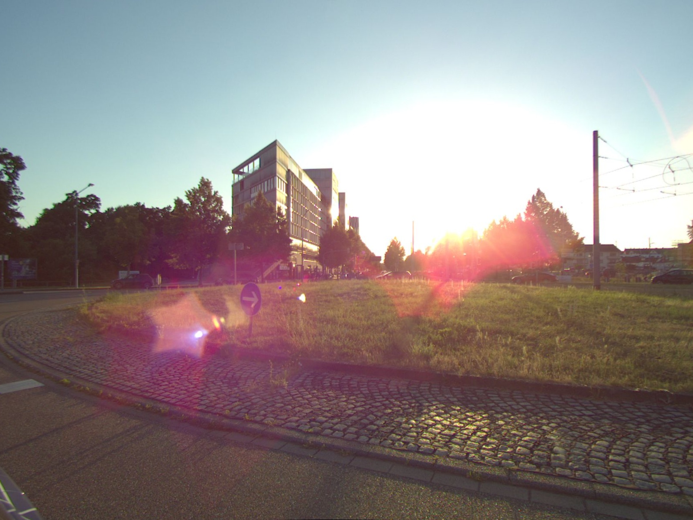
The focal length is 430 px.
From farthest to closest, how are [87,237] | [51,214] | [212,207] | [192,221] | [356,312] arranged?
[87,237] > [51,214] > [212,207] > [192,221] > [356,312]

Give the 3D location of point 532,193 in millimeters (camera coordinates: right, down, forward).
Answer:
(31301, -10798, 73631)

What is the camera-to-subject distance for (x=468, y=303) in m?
12.3

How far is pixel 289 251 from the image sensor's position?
61.8 meters

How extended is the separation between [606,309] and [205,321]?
990 cm

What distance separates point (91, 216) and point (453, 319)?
270 ft

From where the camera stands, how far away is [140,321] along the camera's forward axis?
378 inches

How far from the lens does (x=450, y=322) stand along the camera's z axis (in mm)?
8392

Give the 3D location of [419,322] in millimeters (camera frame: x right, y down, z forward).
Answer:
(1440, 1210, 8666)

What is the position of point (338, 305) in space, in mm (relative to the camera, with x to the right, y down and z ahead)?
(-248, 1356, 13264)

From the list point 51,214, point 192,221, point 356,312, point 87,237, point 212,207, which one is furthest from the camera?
point 87,237

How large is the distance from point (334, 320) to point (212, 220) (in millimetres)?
47923

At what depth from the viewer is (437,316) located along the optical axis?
30.8 feet

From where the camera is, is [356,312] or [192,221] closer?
[356,312]

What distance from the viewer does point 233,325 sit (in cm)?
871

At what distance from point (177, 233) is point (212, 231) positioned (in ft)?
15.2

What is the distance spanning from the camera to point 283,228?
61978 mm

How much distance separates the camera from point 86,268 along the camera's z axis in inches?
2330

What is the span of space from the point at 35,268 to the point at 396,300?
5792 centimetres

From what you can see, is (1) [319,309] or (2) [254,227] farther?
(2) [254,227]

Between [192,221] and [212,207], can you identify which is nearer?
[192,221]

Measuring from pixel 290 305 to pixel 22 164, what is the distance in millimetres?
52536

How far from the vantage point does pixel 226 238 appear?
171 feet
